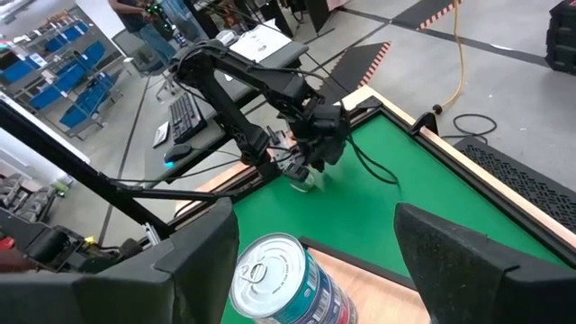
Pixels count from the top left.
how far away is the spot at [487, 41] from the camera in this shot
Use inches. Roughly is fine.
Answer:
83 in from the camera.
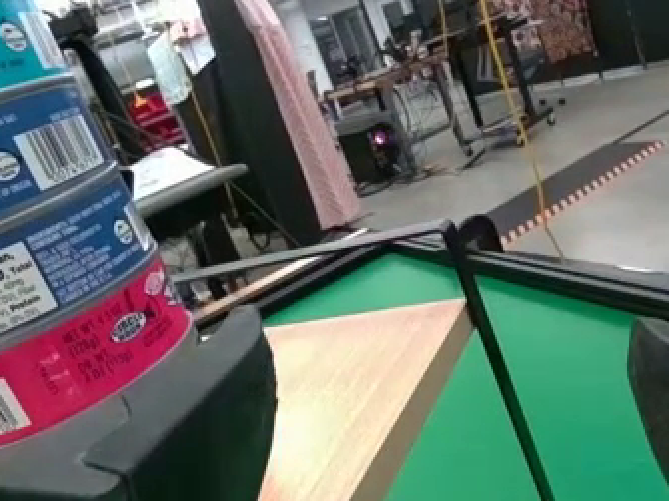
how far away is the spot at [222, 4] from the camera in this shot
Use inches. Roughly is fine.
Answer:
161 in from the camera.
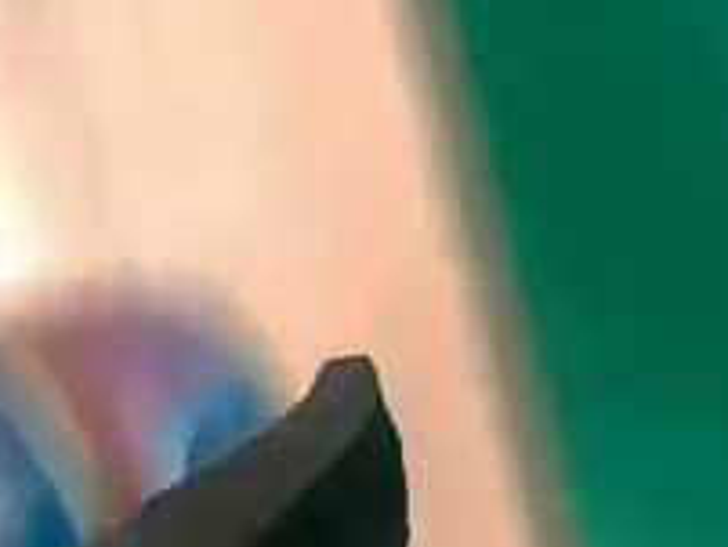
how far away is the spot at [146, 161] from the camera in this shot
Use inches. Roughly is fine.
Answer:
9 in from the camera.
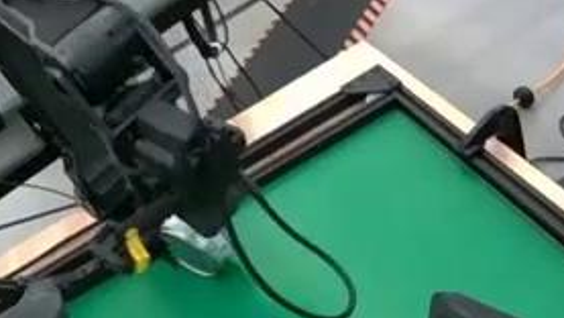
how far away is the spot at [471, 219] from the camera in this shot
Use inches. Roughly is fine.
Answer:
28 in from the camera.
